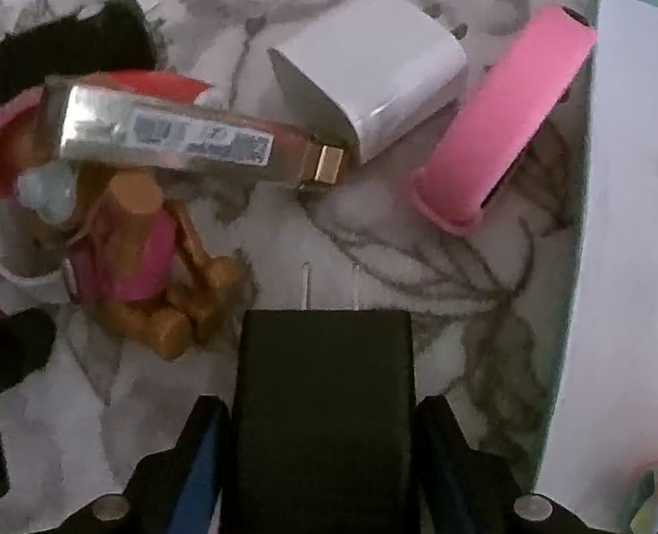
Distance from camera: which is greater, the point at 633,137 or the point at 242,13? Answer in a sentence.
Of the pair the point at 633,137 and the point at 242,13, the one farther out is the point at 242,13.

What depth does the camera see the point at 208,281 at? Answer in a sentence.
The point at 208,281 is at a depth of 4.9 in.

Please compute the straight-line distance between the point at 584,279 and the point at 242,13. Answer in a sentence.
Between the point at 584,279 and the point at 242,13, the distance is 5.9 in.

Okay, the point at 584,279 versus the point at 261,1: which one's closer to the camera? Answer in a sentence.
The point at 584,279 and the point at 261,1 differ in depth, and the closer of them is the point at 584,279.

